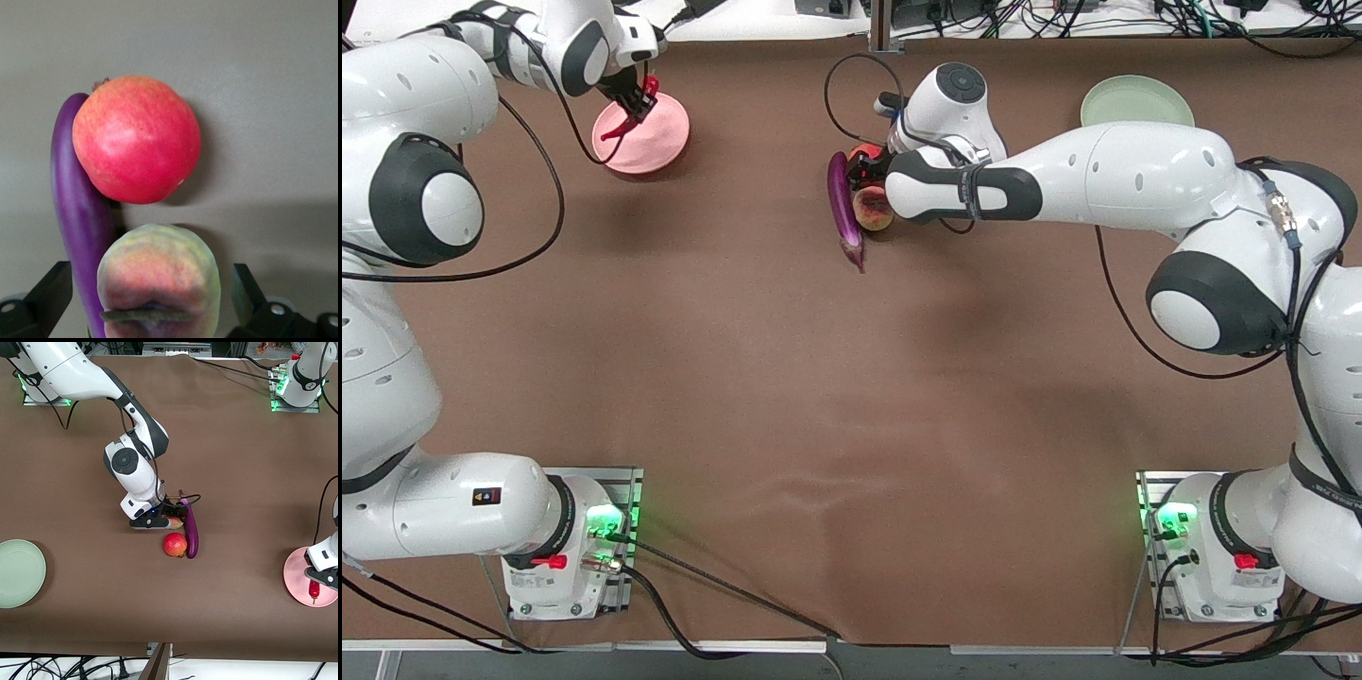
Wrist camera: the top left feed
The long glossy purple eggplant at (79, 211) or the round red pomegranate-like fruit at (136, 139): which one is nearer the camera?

Going with the round red pomegranate-like fruit.

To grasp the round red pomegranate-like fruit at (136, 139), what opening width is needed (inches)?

About 2.9 inches across.

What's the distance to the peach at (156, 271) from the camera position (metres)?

It's 0.149 metres away.

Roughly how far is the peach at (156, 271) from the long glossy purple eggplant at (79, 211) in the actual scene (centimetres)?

Around 6.7 centimetres, point to point.

